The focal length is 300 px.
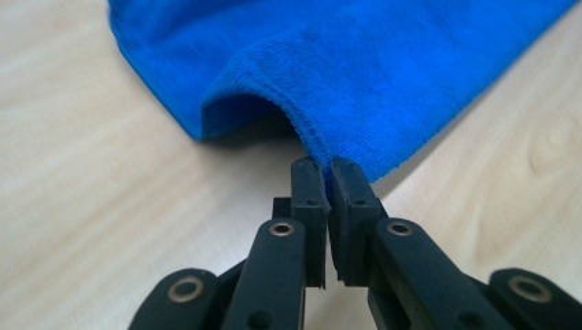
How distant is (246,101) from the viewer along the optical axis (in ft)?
0.439

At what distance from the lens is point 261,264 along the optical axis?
5.9 centimetres

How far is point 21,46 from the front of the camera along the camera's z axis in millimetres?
195

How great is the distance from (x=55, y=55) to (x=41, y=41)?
0.019 m

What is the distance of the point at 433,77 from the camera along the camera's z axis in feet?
0.533

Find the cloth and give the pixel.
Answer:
(357, 62)

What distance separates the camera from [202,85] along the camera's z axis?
168 mm

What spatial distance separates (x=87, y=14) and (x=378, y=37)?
0.663 ft

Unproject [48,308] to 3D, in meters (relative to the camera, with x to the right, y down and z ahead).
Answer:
(-0.099, 0.058, 0.120)

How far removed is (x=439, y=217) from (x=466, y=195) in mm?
18

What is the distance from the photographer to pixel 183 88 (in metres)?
0.167

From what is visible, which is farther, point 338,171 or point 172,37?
point 172,37

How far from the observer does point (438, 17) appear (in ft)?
0.606

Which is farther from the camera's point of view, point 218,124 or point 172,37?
point 172,37

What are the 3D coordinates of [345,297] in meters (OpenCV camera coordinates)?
(0.022, 0.053, 0.120)

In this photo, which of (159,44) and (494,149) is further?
(159,44)

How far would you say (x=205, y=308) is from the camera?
0.169 ft
